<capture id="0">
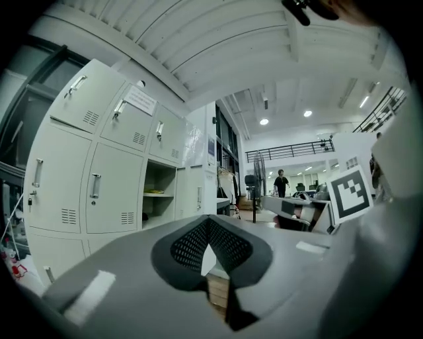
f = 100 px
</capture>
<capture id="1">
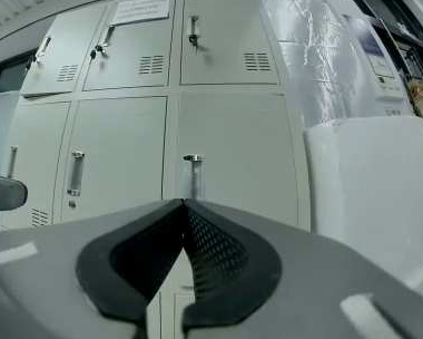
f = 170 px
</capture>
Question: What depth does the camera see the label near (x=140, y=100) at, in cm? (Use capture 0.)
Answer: 49.1 centimeters

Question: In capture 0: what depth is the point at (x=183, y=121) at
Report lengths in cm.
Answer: 86.9 centimeters

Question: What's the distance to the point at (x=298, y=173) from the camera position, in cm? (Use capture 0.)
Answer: 472.6 centimeters

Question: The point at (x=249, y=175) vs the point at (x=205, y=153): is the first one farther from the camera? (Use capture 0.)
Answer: no

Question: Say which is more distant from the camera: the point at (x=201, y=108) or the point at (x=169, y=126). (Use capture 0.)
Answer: the point at (x=201, y=108)

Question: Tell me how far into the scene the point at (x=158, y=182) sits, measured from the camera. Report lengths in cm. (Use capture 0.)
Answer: 90.9 centimeters

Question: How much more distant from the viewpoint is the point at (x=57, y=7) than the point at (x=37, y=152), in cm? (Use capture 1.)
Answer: 38.9 centimeters

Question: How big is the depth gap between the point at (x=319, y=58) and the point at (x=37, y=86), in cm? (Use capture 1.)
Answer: 14.2 centimeters

